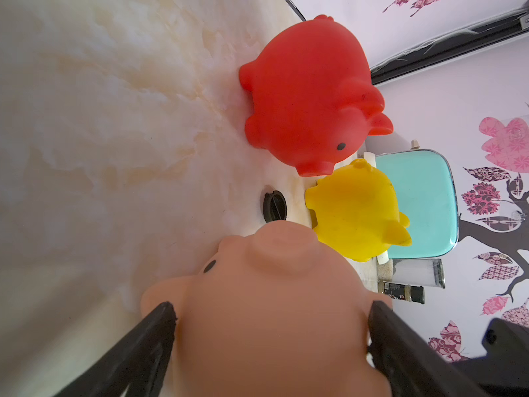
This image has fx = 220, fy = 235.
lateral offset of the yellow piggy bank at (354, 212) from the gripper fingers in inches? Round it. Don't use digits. Right: four inches.
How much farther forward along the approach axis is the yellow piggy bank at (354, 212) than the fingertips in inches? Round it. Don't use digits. Six inches.
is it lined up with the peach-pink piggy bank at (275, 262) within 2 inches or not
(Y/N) Y.
